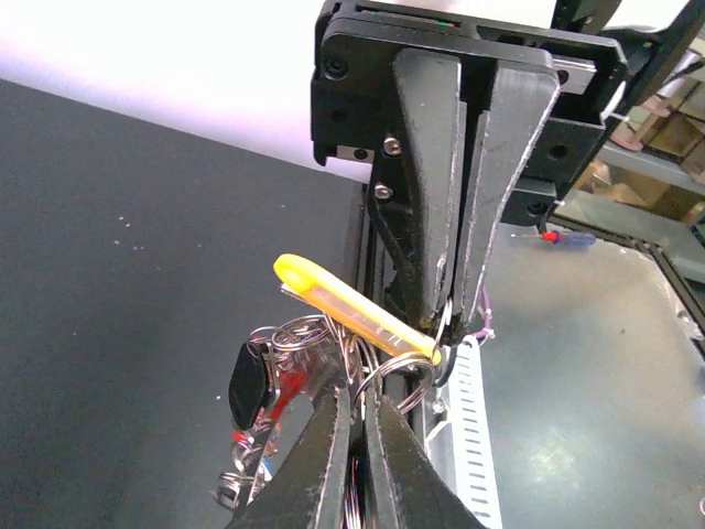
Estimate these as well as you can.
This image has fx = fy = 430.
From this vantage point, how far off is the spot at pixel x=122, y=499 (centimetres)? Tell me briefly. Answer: Seen from the camera, the spot at pixel x=122, y=499 lies at a depth of 31cm.
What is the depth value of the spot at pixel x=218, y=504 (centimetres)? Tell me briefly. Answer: The estimated depth of the spot at pixel x=218, y=504 from the camera is 31cm.
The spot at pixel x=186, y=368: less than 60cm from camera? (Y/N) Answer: Y
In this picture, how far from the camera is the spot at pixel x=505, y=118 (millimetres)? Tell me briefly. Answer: The z-distance from the camera to the spot at pixel x=505, y=118 is 119mm.
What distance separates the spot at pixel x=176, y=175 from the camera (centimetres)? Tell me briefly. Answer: The spot at pixel x=176, y=175 lies at roughly 58cm from the camera.
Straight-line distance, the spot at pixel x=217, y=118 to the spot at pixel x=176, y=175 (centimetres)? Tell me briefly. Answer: The straight-line distance between the spot at pixel x=217, y=118 and the spot at pixel x=176, y=175 is 18cm.
